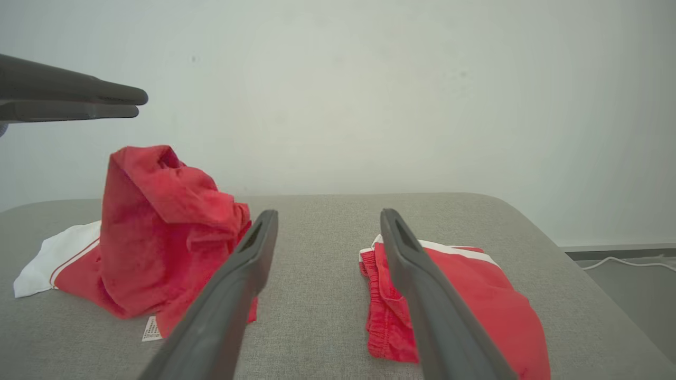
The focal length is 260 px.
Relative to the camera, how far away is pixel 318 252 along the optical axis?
0.333 m

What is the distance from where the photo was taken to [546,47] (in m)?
0.500

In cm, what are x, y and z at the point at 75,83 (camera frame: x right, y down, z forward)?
(-13.6, -5.5, 12.7)

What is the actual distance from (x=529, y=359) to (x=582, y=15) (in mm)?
644

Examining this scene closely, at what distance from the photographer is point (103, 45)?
0.505m

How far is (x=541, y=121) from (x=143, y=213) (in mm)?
734

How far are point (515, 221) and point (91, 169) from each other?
0.948m

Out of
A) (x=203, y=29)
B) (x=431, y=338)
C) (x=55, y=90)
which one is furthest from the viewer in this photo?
(x=203, y=29)

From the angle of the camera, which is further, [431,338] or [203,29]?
[203,29]

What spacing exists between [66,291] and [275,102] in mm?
447

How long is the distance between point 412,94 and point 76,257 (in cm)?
62.2

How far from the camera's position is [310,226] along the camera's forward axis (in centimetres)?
38.4

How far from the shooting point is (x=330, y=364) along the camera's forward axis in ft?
0.717

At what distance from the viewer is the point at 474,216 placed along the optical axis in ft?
1.387

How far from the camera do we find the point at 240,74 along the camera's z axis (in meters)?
0.530

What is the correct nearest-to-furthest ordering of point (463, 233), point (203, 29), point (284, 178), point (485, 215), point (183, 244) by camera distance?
point (183, 244) → point (463, 233) → point (485, 215) → point (203, 29) → point (284, 178)

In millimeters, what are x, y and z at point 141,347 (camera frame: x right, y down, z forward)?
(-180, 147, 229)

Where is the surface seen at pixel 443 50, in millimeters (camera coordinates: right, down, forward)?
(211, -274, 507)

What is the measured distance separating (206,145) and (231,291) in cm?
61.3

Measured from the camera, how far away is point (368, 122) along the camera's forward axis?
572mm

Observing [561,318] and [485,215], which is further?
[485,215]

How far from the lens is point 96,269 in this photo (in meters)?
0.279

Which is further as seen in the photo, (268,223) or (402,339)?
(402,339)
